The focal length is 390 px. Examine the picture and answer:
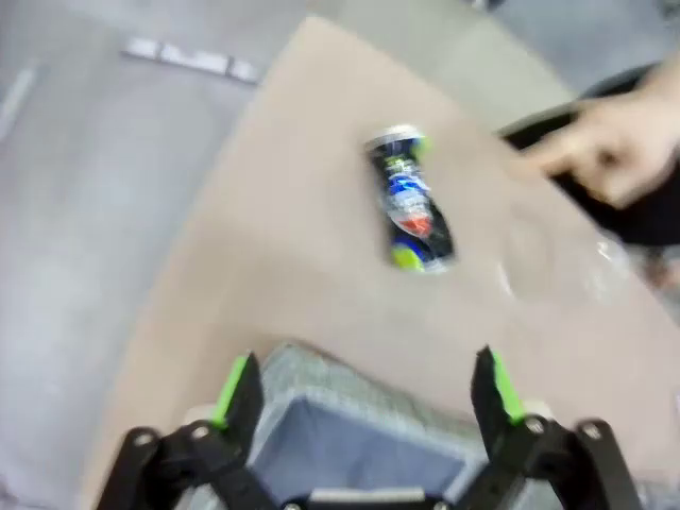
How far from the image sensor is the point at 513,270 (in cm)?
37.4

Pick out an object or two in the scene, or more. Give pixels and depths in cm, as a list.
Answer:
- table (298, 288): 31.5 cm

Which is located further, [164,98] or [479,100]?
[479,100]

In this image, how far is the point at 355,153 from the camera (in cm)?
32.3

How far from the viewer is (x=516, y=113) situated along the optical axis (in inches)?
55.84

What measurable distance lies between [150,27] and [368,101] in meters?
1.177

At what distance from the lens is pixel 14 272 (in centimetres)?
92.8

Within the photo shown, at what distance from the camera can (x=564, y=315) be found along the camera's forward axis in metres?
0.399

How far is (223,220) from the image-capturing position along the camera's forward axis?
296 mm

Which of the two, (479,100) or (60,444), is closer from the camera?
(60,444)

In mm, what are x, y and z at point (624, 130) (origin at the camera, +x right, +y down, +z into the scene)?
(195, -92, 207)

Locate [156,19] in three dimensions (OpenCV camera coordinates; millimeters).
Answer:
(-649, -833, 1024)

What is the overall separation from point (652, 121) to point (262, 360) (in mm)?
360

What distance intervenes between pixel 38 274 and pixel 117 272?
0.988ft

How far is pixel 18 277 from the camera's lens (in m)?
0.934

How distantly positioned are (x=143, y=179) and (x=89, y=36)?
23.81 inches

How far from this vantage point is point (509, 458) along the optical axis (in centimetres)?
8.1
